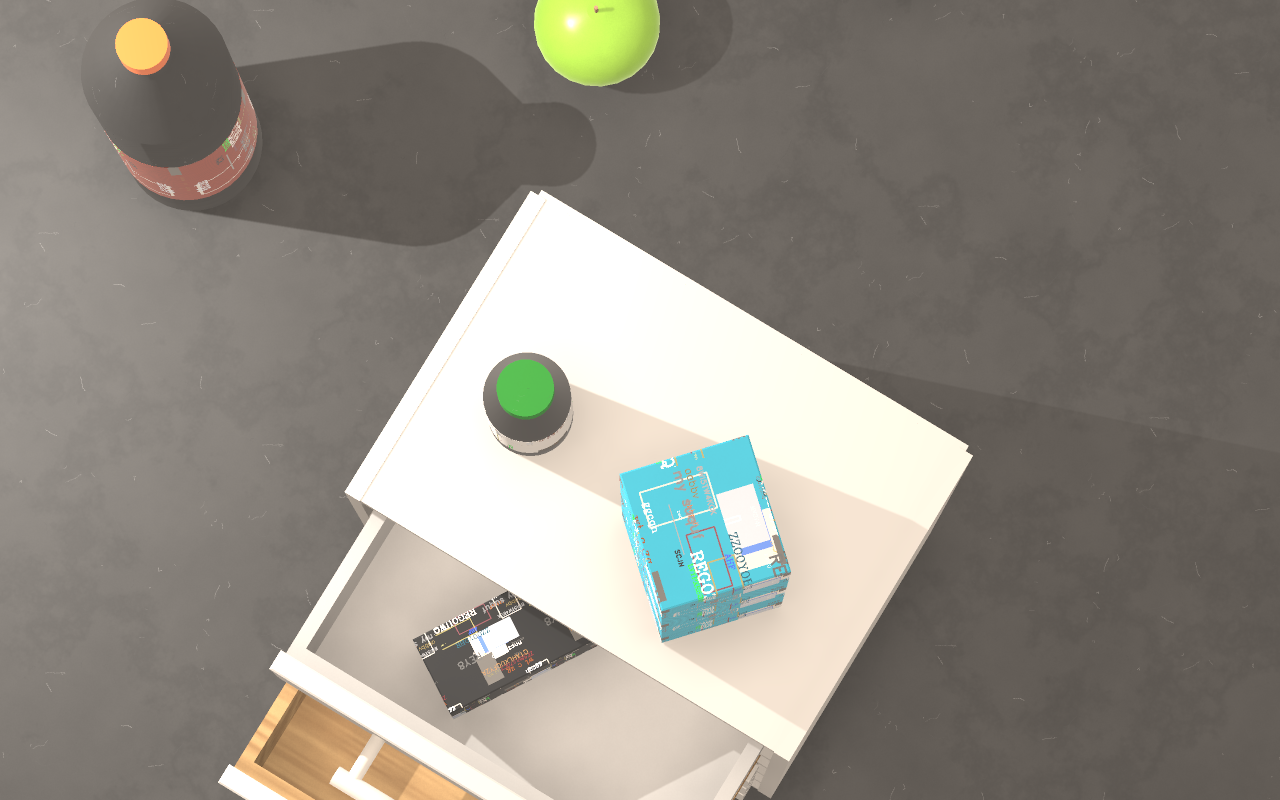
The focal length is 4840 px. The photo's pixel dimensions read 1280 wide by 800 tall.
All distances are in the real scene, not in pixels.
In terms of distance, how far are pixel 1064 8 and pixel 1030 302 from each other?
0.191 m

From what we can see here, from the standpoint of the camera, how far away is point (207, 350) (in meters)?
3.054

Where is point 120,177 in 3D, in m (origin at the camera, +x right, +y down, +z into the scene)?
(-0.330, -0.141, 3.068)

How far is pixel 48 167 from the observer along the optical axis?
10.070 ft

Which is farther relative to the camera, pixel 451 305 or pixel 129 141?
pixel 451 305

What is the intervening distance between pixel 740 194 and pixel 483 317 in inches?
18.55

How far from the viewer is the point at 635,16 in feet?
9.883

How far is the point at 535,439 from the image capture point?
2.546 metres

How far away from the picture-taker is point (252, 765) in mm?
2703

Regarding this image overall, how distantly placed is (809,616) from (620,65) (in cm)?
53.7

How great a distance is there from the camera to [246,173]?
9.978 feet

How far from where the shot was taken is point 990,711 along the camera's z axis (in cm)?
302.3

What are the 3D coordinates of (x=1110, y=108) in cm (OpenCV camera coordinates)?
(29.9, -18.5, 307.2)

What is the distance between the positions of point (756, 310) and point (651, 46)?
7.07 inches

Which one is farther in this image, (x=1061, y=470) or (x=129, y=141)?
(x=1061, y=470)

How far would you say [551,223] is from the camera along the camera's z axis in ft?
8.639
